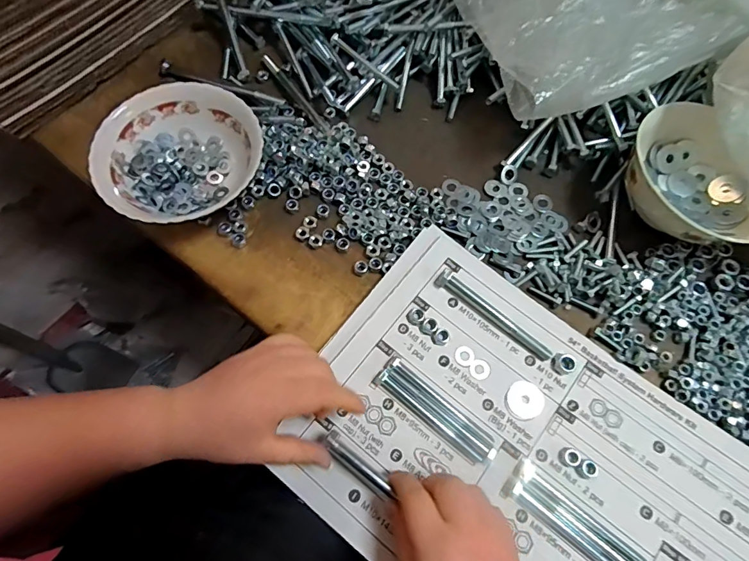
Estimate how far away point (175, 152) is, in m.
0.38
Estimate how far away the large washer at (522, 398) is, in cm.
34.8
